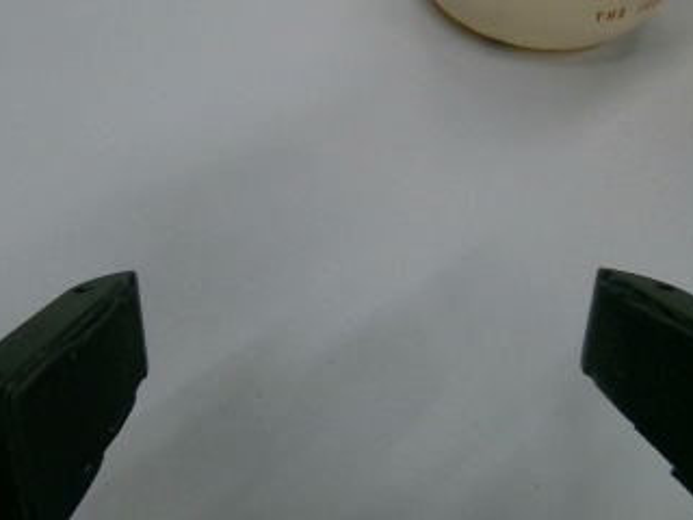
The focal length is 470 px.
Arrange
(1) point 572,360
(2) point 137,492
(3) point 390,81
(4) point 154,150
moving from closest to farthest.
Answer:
(2) point 137,492
(1) point 572,360
(4) point 154,150
(3) point 390,81

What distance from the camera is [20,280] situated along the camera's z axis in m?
0.135

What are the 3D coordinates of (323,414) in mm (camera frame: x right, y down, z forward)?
(-6, 41, 123)

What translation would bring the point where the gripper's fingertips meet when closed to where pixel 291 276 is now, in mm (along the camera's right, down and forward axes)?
(-19, -3, 28)

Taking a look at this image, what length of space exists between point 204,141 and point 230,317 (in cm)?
6.8

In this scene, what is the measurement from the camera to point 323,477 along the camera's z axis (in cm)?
11.6

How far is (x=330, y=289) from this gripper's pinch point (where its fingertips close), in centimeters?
2.8

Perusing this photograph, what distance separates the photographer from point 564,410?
128mm

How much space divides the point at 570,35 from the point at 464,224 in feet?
0.295

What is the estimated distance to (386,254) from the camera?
14.7cm

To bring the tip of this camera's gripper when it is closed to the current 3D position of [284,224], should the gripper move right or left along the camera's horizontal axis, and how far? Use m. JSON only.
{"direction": "left", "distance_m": 0.022}

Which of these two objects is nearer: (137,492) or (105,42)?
(137,492)

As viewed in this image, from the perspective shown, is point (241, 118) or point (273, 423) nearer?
point (273, 423)

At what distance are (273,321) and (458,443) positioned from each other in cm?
5.9

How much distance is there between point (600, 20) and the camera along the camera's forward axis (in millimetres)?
176

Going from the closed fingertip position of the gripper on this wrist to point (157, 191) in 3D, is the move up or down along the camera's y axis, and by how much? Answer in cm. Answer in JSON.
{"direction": "up", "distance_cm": 3.0}

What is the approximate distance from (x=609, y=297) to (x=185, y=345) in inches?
4.06

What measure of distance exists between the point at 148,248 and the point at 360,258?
66mm

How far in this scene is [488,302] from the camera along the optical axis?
142mm

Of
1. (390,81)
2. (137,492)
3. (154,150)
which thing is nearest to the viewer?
(137,492)

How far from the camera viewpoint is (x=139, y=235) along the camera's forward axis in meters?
0.145

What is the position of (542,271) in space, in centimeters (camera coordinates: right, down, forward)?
(6.0, 0.4, 14.8)

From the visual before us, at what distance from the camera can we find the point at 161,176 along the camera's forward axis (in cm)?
15.6

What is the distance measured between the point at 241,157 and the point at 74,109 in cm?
6.9

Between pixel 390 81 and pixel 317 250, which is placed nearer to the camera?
pixel 317 250

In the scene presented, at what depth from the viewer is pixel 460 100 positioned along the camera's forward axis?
181 millimetres

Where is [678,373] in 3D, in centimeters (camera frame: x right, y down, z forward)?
(5.0, 1.7, 7.3)
